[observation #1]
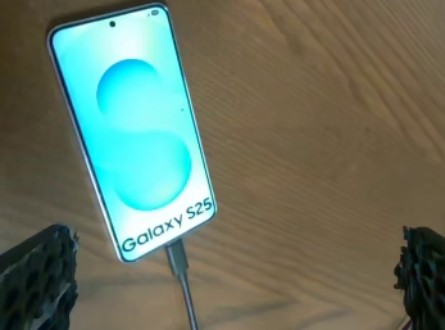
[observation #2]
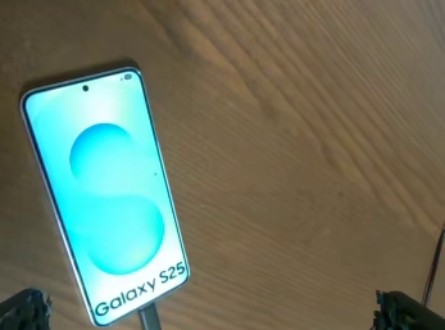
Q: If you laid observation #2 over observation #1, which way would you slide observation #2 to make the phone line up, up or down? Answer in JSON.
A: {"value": "up"}
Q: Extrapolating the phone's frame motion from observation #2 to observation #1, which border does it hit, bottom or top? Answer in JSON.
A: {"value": "top"}
